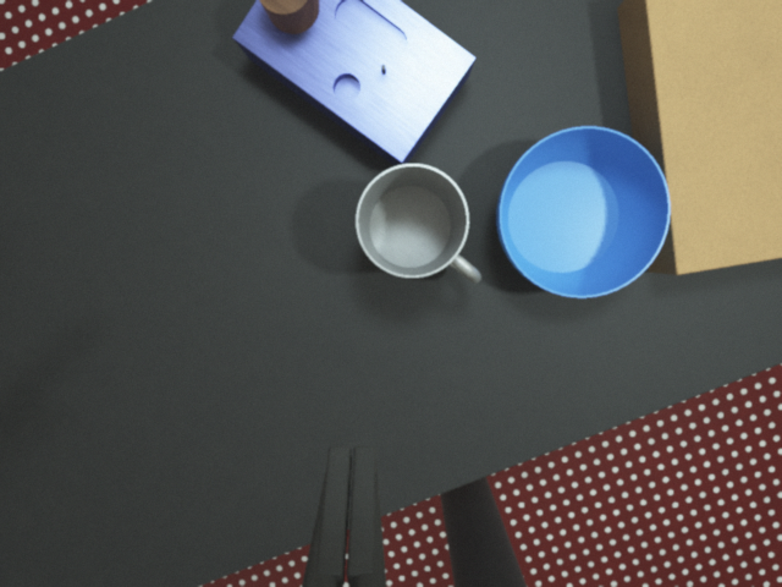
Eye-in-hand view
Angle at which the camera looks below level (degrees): 84
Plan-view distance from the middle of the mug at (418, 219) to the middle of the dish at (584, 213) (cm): 15.1
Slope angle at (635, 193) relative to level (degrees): 64
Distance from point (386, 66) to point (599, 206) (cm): 24.2
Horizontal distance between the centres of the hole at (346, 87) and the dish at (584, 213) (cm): 23.6
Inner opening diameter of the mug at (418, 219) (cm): 8.6
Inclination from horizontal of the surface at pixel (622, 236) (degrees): 54
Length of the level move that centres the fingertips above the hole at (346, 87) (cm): 20.2
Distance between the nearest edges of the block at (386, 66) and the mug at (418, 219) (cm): 1.2
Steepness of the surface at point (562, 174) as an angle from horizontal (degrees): 0
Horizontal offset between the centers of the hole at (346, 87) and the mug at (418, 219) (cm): 13.3
